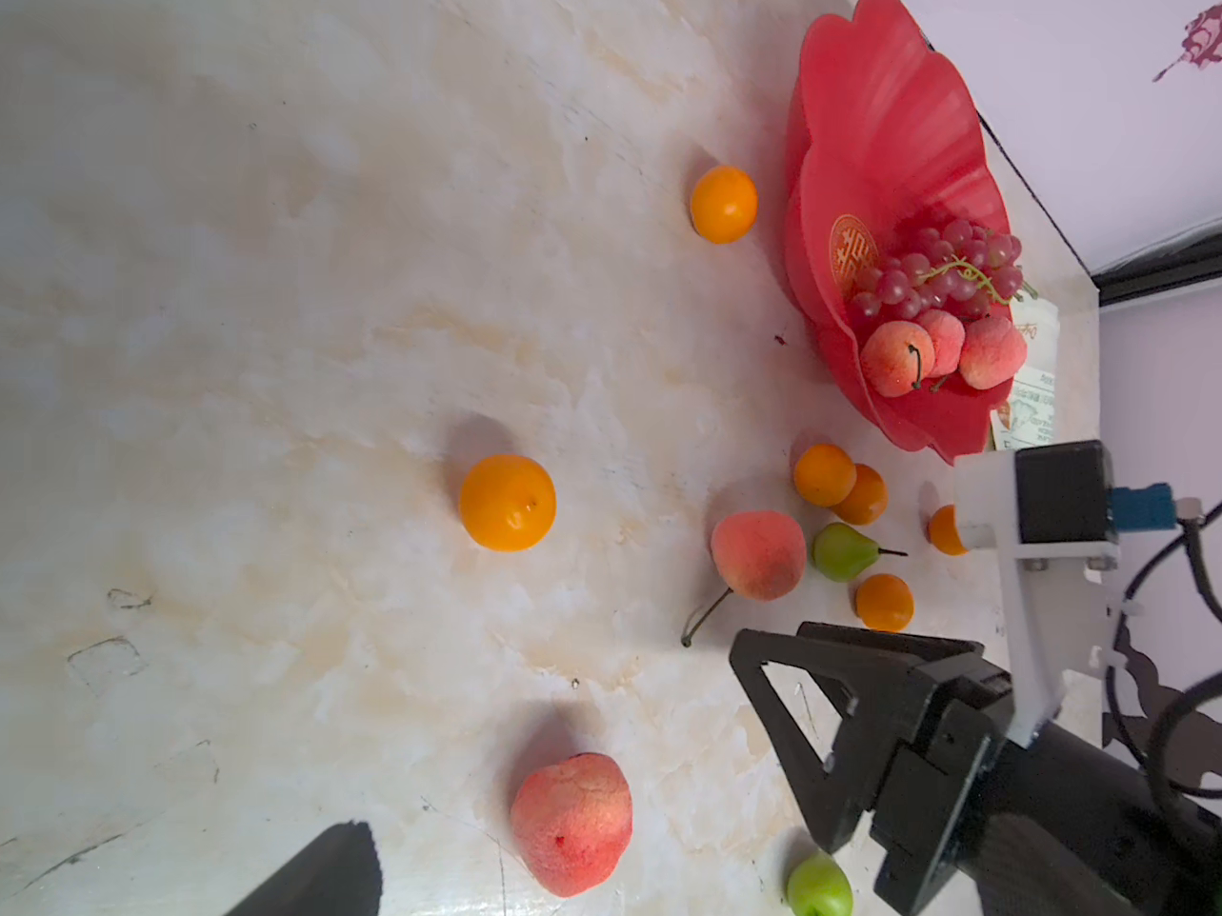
Q: From the viewpoint of the camera, is the red flower-shaped fruit bowl at <883, 149> to the right or left of the small orange ball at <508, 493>?
A: right
Q: Which way in the image, up or down, should the robot move the red flower-shaped fruit bowl at <883, 149> to put it at the small orange ball?
A: down
Q: If the fingers spread to 1 cm, is the small orange ball too wide for them?
A: Yes.
Q: Does moving the small orange ball to where the red flower-shaped fruit bowl at <883, 149> is mean moving it farther from the camera or closer to the camera?
A: farther
